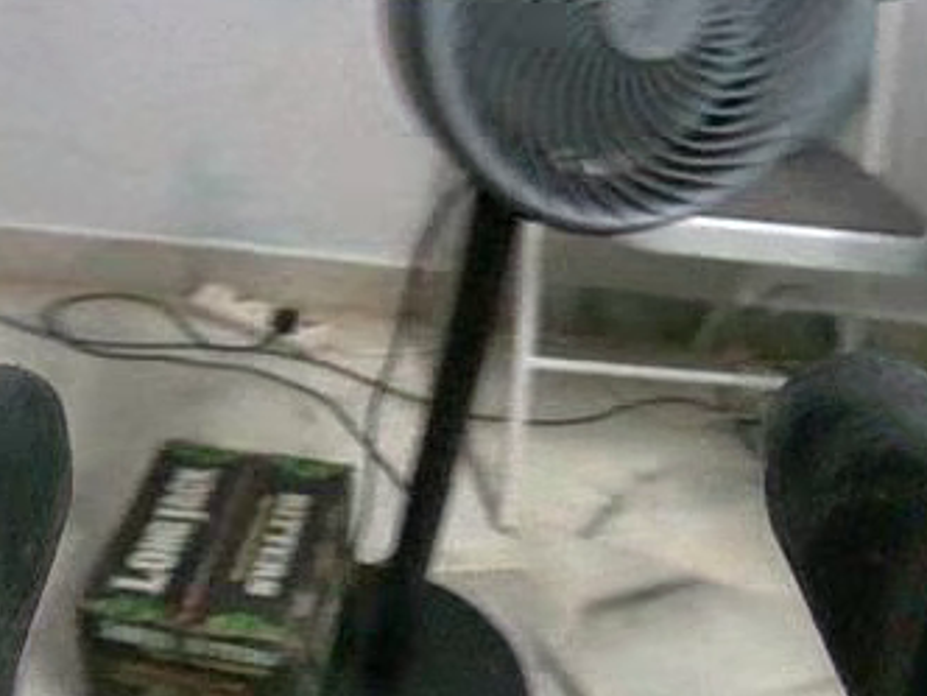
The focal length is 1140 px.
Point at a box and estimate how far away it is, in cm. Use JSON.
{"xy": [210, 605], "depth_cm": 89.4}
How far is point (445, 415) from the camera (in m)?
0.859
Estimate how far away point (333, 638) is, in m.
1.005
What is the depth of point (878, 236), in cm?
110.0
